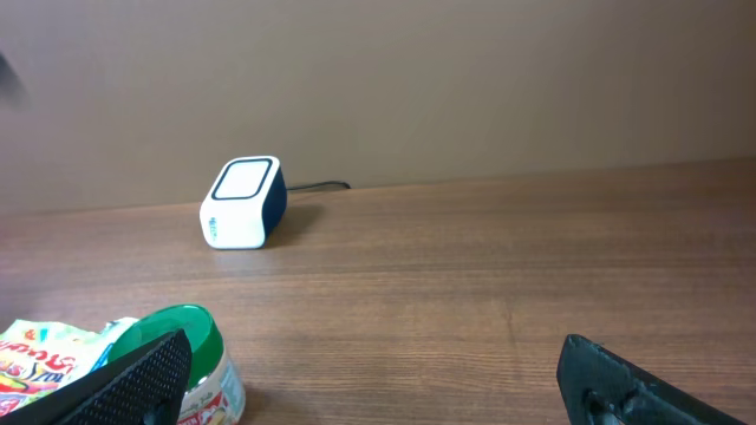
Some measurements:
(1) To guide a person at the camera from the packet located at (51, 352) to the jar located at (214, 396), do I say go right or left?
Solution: right
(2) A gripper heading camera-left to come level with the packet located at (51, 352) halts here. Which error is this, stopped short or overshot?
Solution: stopped short
